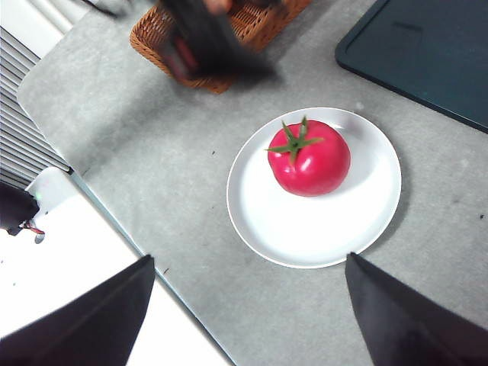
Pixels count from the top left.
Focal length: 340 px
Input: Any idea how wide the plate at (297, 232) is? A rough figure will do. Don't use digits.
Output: Eighteen centimetres.
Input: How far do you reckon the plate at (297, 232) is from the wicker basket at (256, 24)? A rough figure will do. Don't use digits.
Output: Twenty-six centimetres.
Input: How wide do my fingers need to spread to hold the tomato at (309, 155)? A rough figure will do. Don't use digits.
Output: Eight centimetres.
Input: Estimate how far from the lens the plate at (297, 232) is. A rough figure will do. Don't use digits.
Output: Thirty-six centimetres.
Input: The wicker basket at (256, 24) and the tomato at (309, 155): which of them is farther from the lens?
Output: The wicker basket.
